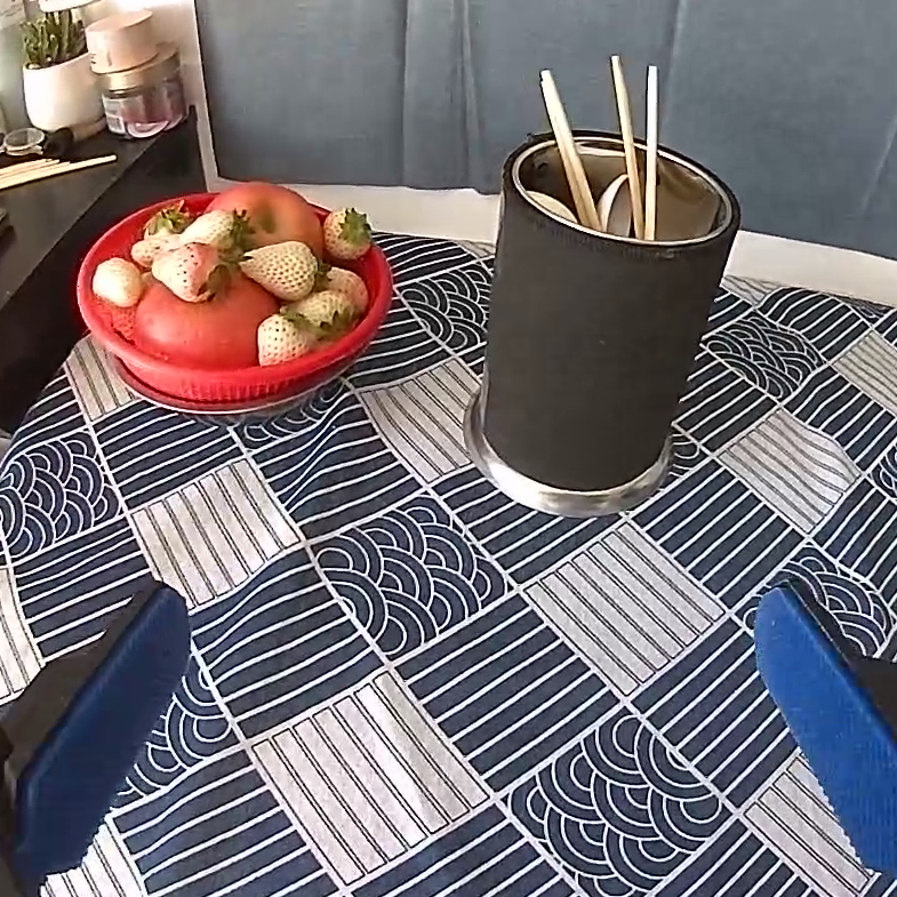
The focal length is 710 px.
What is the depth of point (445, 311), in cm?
47.3
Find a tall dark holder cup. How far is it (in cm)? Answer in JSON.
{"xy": [594, 319], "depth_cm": 28.1}
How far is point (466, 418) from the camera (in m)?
0.40
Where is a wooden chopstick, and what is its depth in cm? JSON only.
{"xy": [550, 91], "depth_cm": 30.6}
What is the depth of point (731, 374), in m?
0.45
